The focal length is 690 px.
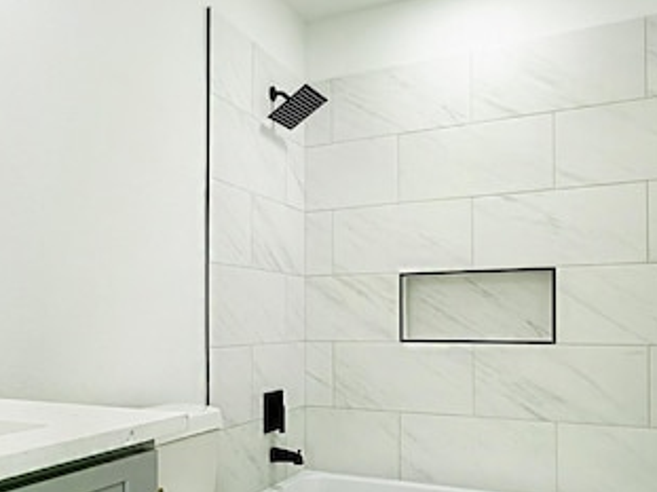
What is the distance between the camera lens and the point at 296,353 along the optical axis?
3.09 meters

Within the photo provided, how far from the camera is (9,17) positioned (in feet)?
5.46

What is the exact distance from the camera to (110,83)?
6.65 feet

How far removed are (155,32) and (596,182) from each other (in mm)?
1741

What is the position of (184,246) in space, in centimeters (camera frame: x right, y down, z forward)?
(-50, 0, 234)

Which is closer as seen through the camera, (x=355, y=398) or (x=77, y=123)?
(x=77, y=123)

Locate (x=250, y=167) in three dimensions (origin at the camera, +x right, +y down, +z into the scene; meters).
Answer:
(-0.32, -0.31, 2.78)

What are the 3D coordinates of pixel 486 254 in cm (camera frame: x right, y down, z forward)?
(64, 4, 293)

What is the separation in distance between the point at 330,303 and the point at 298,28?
128cm

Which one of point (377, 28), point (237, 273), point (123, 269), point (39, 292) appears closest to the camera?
point (39, 292)

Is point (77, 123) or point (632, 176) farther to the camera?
point (632, 176)

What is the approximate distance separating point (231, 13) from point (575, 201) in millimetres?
1528

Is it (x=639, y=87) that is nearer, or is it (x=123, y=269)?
(x=123, y=269)

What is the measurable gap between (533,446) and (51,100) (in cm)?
219

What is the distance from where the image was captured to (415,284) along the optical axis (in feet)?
10.1

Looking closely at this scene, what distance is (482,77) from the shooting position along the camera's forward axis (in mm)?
3003

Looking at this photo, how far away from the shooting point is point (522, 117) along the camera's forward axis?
2928 mm

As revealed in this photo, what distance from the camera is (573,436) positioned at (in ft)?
8.98

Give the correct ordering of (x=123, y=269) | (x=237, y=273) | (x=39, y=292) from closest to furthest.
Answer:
(x=39, y=292)
(x=123, y=269)
(x=237, y=273)

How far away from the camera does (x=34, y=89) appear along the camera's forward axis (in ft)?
5.66

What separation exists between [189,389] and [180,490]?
1.81 ft

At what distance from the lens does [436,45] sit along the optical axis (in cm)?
311

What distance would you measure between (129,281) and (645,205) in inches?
75.9
